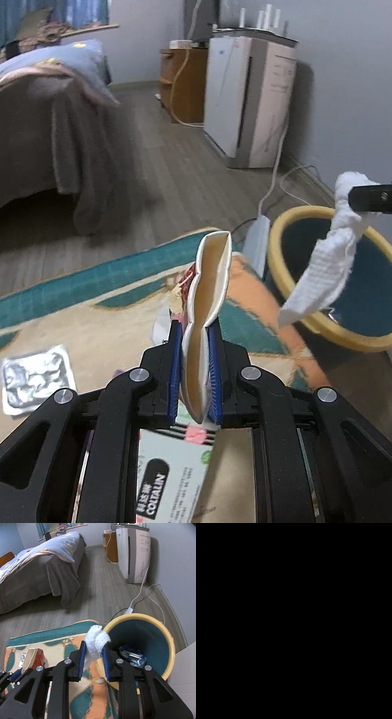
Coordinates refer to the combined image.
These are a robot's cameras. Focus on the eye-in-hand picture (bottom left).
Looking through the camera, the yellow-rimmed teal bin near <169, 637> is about 0.242 m away.
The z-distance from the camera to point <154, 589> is 0.738 m.
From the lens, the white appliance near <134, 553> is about 0.587 m away.
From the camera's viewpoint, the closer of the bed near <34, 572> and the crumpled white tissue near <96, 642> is the crumpled white tissue.
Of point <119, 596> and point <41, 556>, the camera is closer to point <41, 556>.
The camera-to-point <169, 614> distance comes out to 0.559 m.
